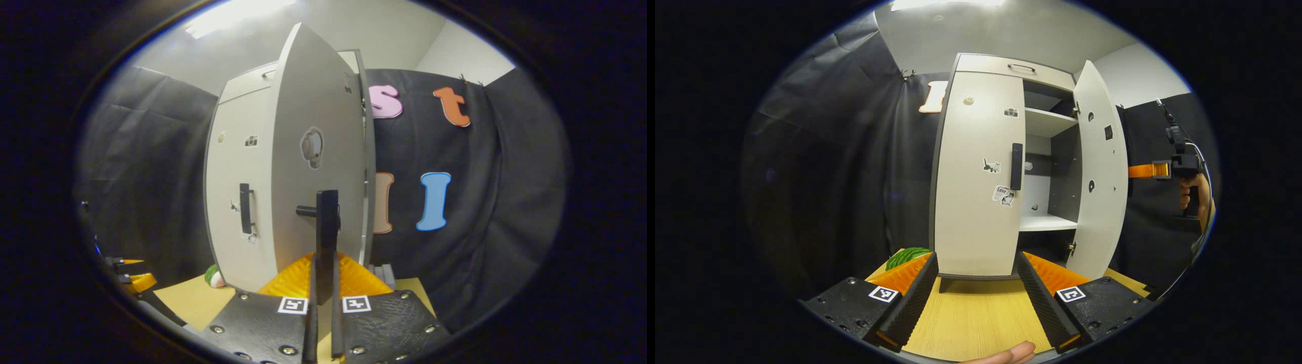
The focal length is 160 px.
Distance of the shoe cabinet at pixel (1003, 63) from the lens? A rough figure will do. 46 centimeters.
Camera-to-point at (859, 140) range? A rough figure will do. 56 centimeters.
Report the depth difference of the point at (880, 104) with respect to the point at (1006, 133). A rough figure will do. 19 centimeters.
